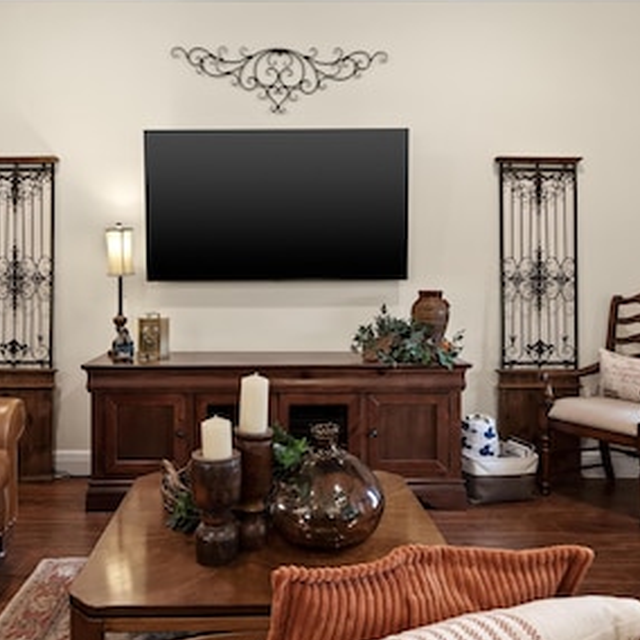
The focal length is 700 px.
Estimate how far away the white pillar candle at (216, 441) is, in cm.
166.5
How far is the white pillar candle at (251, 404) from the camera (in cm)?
175.6
